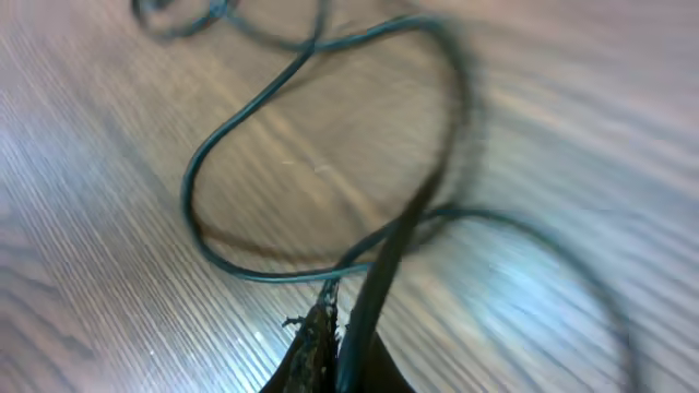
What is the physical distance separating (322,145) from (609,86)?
133 mm

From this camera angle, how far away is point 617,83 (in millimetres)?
154

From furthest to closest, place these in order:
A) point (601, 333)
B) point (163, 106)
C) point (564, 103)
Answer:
point (163, 106), point (564, 103), point (601, 333)

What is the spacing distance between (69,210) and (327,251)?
172 mm

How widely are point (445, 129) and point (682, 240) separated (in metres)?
0.102

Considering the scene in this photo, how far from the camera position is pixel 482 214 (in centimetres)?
15.7

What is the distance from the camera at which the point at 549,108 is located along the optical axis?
0.159m

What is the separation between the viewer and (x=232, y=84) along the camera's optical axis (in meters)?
0.206

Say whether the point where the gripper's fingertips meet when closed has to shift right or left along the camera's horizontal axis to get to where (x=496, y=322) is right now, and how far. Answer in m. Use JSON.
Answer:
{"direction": "right", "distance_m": 0.063}

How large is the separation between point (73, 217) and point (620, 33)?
0.311 metres

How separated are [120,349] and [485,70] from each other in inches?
9.41

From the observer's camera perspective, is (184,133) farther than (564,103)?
Yes

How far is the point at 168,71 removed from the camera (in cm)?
22.1

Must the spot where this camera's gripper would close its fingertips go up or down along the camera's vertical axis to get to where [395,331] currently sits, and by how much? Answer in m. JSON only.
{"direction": "down", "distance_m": 0.026}

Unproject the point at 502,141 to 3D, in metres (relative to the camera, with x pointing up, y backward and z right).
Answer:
(0.024, -0.161, 0.071)

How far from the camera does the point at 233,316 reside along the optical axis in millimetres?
178

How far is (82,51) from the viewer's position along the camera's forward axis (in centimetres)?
24.5

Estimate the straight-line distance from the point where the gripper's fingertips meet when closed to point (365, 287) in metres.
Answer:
0.069

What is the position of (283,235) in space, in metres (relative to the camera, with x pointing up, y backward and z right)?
(-0.020, -0.179, -0.032)

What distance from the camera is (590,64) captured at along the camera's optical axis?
15.8cm

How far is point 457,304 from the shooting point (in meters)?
0.153

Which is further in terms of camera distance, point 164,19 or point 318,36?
point 164,19

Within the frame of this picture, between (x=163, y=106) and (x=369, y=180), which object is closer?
(x=369, y=180)

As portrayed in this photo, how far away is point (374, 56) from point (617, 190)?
0.420 ft

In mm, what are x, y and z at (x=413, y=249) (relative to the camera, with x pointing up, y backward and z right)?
(-25, -162, 30)

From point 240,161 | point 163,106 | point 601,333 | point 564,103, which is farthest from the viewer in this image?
point 163,106

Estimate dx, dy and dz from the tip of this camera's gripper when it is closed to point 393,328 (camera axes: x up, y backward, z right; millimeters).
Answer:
(-24, -62, 21)
